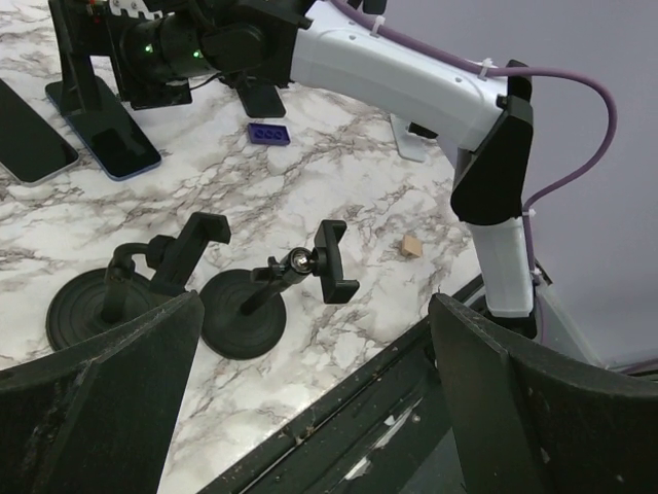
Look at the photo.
- distance from camera to point (122, 270) (m): 0.305
- lens-to-point (40, 424) distance (m): 0.068
- sensor-to-point (475, 167) distance (m): 0.356
- measured depth of point (322, 184) (m): 0.654
- point (57, 74) camera distance (m): 0.507
